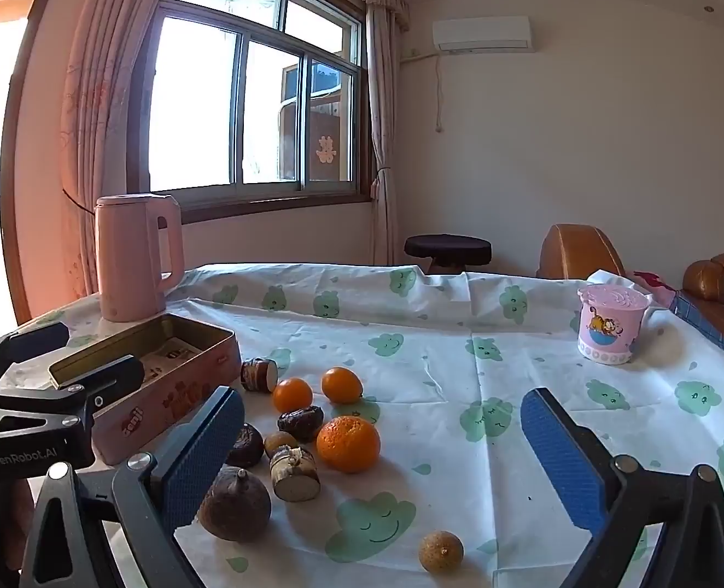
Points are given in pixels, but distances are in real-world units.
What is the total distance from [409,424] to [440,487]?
76mm

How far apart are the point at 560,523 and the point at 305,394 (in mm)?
231

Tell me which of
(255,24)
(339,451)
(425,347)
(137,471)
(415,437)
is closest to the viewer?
(137,471)

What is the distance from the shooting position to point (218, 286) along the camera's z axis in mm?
566

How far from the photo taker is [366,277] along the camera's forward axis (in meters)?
0.535

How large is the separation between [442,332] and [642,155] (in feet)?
8.108

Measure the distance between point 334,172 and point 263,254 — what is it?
3.099ft

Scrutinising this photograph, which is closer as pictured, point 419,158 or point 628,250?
point 628,250

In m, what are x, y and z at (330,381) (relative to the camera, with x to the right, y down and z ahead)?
(-0.030, 0.082, 0.307)

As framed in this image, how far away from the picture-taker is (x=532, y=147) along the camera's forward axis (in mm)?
2068

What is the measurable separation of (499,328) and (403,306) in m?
0.145

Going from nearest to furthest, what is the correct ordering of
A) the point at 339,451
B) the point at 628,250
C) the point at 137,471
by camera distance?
1. the point at 137,471
2. the point at 339,451
3. the point at 628,250

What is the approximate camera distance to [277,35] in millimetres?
1444

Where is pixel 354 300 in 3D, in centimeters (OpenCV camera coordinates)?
(-1.2, 1.0, 51.1)

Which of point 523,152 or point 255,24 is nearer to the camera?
point 255,24

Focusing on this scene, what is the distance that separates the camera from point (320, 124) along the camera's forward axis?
6.743 ft

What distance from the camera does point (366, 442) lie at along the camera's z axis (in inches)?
8.61

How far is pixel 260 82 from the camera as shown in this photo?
154.4 cm

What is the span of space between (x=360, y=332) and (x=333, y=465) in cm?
25.9

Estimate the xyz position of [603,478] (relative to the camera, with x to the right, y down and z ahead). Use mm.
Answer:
(55, 43, 54)

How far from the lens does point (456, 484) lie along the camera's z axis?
0.205m

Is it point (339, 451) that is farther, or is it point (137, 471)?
point (339, 451)

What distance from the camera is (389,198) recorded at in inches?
96.31
